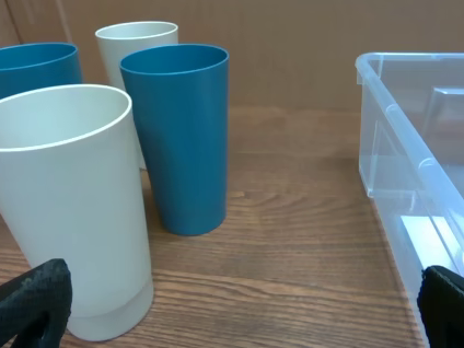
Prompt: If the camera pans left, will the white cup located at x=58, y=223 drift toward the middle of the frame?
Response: Yes

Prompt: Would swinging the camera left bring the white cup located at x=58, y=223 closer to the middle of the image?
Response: Yes

